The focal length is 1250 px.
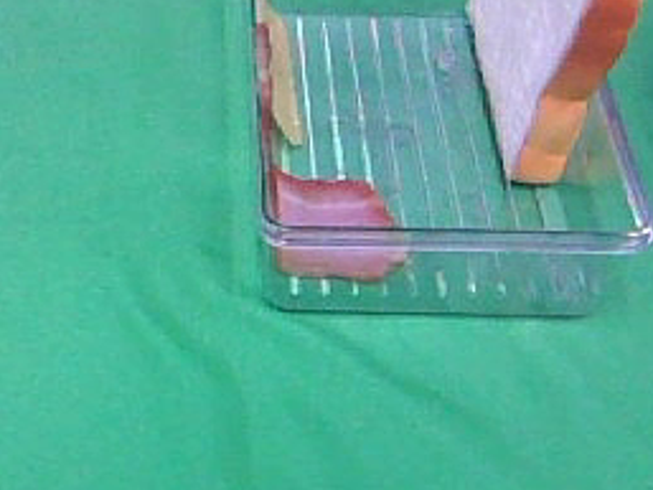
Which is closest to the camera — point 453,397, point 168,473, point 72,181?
point 168,473

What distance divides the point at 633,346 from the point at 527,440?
62mm

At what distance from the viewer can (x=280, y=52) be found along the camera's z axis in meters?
0.546

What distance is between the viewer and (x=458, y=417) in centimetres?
44.2

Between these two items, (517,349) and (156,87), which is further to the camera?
(156,87)

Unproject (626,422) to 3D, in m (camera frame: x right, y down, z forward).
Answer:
(0.102, 0.062, 0.450)

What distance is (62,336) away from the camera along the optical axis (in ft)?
1.450

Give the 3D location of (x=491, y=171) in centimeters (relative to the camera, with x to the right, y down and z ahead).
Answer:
(6.6, -3.0, 52.4)

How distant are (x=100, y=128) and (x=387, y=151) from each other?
0.119 meters

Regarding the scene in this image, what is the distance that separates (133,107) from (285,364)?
0.145 metres

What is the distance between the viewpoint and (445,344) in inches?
18.21

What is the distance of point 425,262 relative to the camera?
46.1cm

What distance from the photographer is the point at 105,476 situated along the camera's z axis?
15.98 inches

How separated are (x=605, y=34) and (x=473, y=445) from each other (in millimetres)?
152

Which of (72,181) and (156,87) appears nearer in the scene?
(72,181)

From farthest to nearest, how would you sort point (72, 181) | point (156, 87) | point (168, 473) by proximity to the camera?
point (156, 87)
point (72, 181)
point (168, 473)

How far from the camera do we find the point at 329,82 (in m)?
0.550

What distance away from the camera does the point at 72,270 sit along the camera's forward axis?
46.3 centimetres

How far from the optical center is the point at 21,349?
43.5cm

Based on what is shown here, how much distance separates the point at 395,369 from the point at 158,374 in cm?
8.4

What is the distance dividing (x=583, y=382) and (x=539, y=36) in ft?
0.437

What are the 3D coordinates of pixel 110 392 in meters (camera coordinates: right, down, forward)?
(-0.075, 0.051, 0.428)

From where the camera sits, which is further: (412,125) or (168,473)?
(412,125)
